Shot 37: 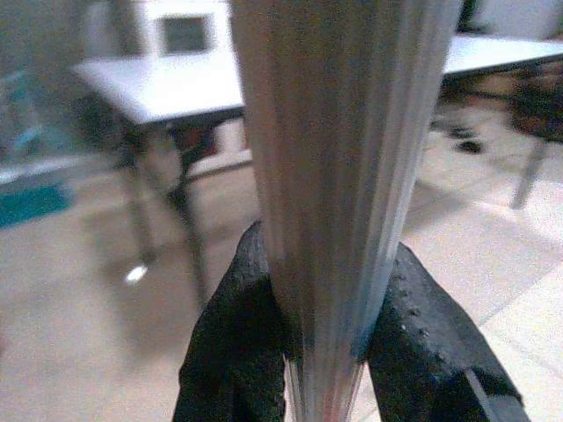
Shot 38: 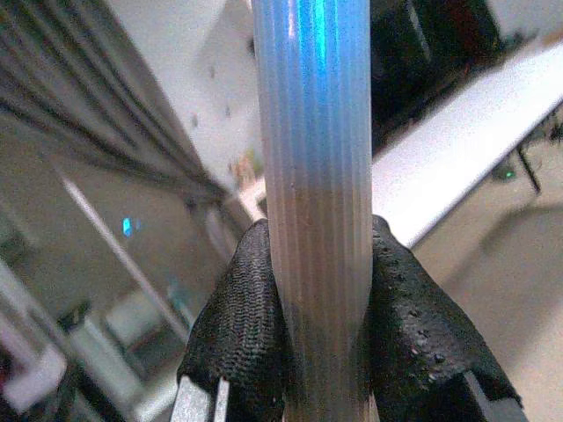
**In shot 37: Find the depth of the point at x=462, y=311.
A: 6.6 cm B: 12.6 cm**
A

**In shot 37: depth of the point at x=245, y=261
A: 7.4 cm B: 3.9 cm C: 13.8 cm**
A

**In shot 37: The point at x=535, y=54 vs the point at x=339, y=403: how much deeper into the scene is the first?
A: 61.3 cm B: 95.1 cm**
B

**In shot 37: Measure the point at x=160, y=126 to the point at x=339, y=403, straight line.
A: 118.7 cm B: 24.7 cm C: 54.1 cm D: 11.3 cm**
C

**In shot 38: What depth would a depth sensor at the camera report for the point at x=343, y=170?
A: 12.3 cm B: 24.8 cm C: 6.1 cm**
C

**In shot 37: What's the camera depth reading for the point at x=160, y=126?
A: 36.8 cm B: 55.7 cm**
B

